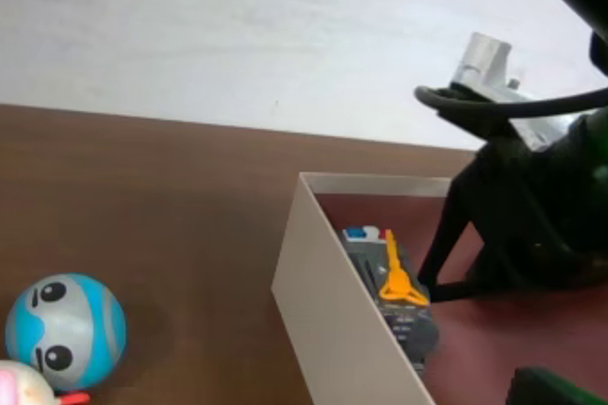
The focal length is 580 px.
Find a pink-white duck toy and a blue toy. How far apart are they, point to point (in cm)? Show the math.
Pink-white duck toy: pixel (2, 402), depth ~ 23.4 cm
Blue toy: pixel (65, 334), depth ~ 27.0 cm
Difference across the image ~ 2.4 cm
Depth difference = 27.0 - 23.4 = 3.6 cm
Total distance = sqrt(difference across the image**2 + depth difference**2) = sqrt(2.4**2 + 3.6**2) = 4.3 cm
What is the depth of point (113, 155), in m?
0.540
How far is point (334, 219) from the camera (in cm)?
37.5
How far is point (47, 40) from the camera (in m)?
0.572
